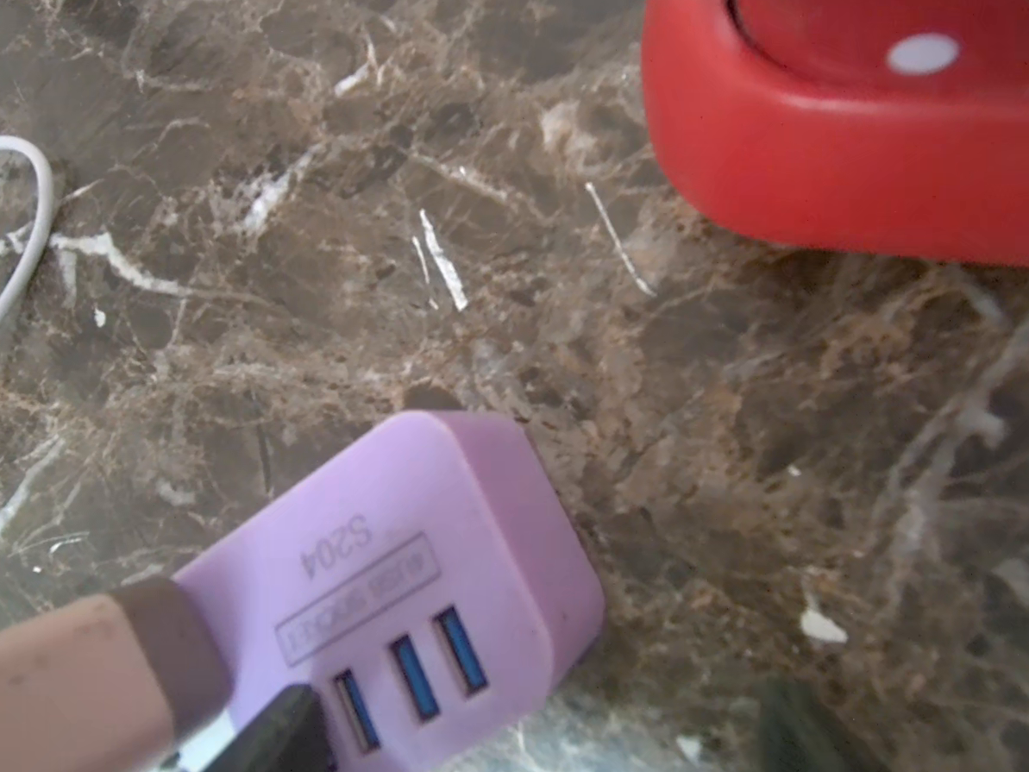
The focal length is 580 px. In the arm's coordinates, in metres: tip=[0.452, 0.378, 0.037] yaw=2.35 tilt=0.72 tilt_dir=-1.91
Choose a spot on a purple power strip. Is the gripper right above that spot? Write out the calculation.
Purple power strip: pixel (428, 527)
Spot straight below the gripper: (546, 711)
Offset right in the picture ~ -0.016 m
Offset up in the picture ~ 0.028 m
Picture right, in the arm's axes = (cos(yaw), sin(yaw)) = (cos(2.35), sin(2.35)) = (-0.703, 0.711)
Picture up, in the arm's axes = (-sin(yaw), cos(yaw)) = (-0.711, -0.703)
Move = offset right * picture right + offset up * picture up = -0.016 * (-0.703, 0.711) + 0.028 * (-0.711, -0.703) = (-0.009, -0.031) m
Target = tip + move = (0.452, 0.378) + (-0.009, -0.031) = (0.443, 0.347) m
Distance to move = sqrt((-0.009)**2 + (-0.031)**2) = 0.032 m
Lined up (within 0.02 m)? 0.032 >= 0.02, so no
